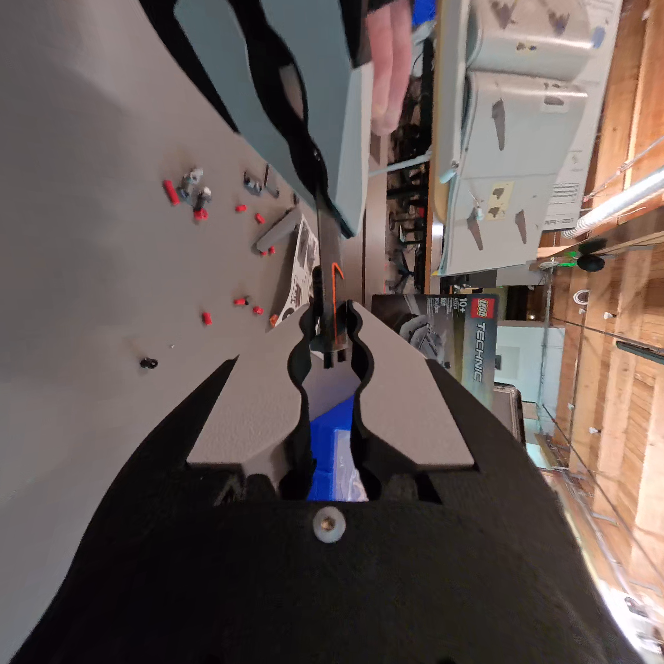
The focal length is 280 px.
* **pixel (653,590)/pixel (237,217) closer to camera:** Pixel (237,217)
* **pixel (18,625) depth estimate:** 14.5 centimeters
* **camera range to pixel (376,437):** 6.9 centimeters
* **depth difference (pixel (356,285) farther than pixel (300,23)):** 47.7 centimeters
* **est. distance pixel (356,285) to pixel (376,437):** 51.0 centimeters
